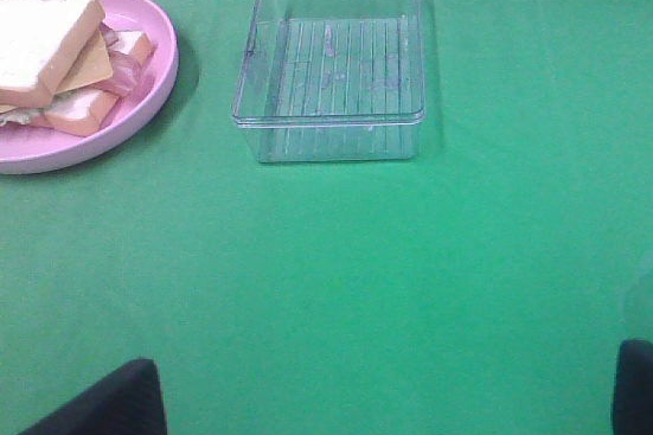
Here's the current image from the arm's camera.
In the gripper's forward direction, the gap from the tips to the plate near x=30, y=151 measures 34.4 centimeters.
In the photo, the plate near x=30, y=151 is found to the left of the gripper.
